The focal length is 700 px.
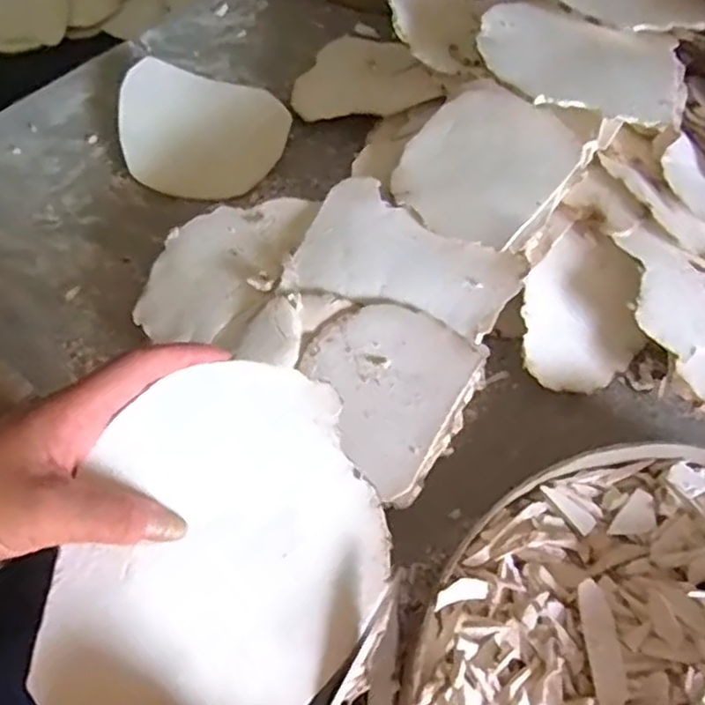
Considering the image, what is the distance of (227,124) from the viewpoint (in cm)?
55.4

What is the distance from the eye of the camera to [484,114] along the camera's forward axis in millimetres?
463

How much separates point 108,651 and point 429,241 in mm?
281

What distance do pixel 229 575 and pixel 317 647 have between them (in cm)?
4.9

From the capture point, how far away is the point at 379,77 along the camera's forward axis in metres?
0.571

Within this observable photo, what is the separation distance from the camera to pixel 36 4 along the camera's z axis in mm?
963

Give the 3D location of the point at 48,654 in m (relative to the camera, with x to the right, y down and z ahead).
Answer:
(-0.120, 0.119, 0.277)

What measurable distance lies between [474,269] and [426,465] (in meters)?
0.124

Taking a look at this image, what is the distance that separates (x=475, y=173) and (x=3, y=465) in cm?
31.9

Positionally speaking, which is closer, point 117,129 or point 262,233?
point 262,233

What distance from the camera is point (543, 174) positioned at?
1.467ft

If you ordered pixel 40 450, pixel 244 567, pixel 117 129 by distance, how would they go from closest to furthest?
pixel 40 450, pixel 244 567, pixel 117 129

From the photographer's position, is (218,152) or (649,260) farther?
(218,152)

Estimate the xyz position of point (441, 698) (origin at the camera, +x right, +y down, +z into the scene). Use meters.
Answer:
(0.041, 0.161, 0.326)

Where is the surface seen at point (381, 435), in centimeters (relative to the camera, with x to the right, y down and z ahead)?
(1.6, 4.6, 38.7)

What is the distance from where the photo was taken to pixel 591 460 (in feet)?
1.355

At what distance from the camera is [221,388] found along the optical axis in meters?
0.330

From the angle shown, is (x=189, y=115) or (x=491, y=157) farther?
(x=189, y=115)

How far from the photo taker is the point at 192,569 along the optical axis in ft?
0.987

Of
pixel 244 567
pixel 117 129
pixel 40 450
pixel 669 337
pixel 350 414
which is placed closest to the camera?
pixel 40 450

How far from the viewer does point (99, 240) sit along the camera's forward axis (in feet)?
1.615

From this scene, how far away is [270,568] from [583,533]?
0.186m

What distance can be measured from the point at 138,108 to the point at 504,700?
0.477 meters
